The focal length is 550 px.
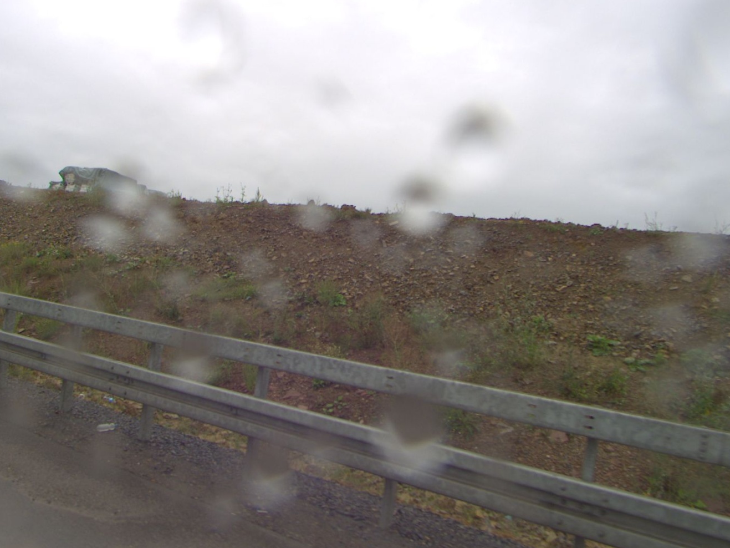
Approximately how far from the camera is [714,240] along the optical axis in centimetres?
1233

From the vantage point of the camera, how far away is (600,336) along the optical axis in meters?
9.94

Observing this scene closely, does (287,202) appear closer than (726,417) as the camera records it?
No

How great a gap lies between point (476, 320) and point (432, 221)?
462cm

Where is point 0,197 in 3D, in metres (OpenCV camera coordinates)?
(-16.45, -3.37, 23.18)

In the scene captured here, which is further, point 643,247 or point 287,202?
point 287,202

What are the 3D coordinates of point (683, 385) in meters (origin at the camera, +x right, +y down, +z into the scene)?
(4.67, 1.60, 8.65)

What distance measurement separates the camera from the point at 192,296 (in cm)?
1240

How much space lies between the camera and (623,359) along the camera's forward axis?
931 cm

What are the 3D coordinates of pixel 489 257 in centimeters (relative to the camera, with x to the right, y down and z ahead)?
(278, -36, 1280)

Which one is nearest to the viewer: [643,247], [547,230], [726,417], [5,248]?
[726,417]

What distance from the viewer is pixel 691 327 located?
392 inches

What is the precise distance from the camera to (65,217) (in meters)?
19.0

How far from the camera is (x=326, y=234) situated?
15.2 meters

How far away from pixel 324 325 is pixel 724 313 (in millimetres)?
6923

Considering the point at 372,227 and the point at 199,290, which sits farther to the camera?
the point at 372,227

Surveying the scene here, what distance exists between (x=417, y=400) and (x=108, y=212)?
17886 millimetres

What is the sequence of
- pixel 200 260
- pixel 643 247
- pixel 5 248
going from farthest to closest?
1. pixel 5 248
2. pixel 200 260
3. pixel 643 247

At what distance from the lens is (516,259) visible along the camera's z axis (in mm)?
12527

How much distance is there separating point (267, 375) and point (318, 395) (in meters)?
4.33

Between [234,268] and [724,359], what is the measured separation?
10.3 meters

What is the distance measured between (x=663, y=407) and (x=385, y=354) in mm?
4348

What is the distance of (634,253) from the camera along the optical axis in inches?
483
